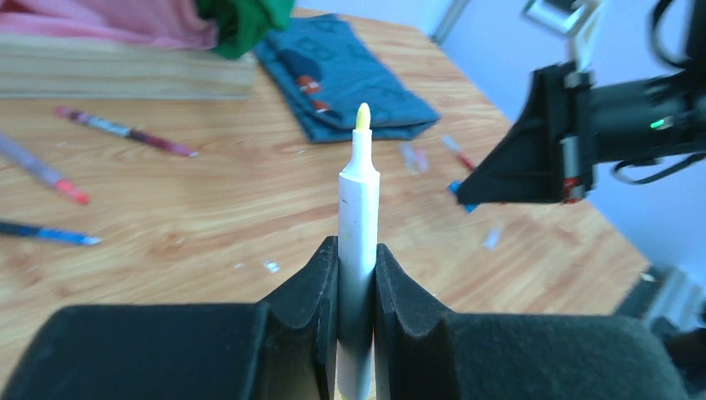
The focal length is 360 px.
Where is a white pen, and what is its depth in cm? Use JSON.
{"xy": [359, 177], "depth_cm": 10.4}
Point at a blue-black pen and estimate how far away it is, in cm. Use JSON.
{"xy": [11, 228], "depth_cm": 24.2}
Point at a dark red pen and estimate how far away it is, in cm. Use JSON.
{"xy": [74, 116], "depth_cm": 31.7}
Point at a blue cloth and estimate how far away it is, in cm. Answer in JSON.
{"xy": [330, 75], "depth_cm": 50.5}
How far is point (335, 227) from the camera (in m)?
0.373
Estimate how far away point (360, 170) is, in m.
0.104
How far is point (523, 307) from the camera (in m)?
0.418
